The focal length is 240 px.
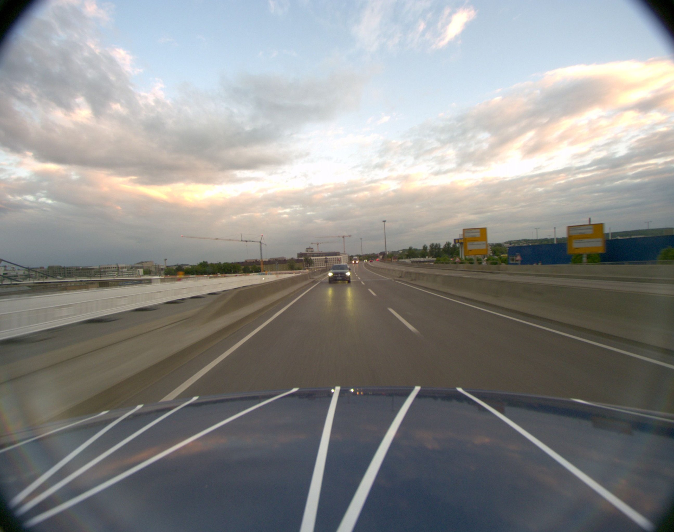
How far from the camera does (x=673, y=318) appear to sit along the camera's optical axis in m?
4.05

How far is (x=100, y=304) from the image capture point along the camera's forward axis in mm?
7979

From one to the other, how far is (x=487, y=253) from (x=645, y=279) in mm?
19149

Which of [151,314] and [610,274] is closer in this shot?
[151,314]

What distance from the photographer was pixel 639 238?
1714 inches

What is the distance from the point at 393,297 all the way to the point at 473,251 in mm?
24107

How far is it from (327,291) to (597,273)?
52.7ft

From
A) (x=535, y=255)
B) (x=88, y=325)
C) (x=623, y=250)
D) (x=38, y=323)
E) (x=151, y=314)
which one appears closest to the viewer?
(x=38, y=323)

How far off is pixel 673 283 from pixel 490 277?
360 inches

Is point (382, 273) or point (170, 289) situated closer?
point (170, 289)

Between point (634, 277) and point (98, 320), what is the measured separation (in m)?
23.7

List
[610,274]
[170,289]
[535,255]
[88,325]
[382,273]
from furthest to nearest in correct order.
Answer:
[535,255]
[382,273]
[610,274]
[170,289]
[88,325]

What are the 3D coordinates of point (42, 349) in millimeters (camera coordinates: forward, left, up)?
(5507, 6889, -1880)

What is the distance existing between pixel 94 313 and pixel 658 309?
14260 mm

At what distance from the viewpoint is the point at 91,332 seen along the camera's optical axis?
692 centimetres

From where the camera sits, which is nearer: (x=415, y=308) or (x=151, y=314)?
(x=415, y=308)

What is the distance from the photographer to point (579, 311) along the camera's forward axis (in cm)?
567

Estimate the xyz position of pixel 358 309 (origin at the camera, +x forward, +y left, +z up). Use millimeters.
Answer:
(8849, -758, -1515)

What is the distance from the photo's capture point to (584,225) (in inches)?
1130

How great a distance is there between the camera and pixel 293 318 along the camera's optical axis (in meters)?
7.64

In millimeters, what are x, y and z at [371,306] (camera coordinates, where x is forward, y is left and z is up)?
(9371, -1329, -1485)

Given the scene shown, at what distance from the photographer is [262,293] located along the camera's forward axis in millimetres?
9805

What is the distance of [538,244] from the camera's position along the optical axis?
213 feet
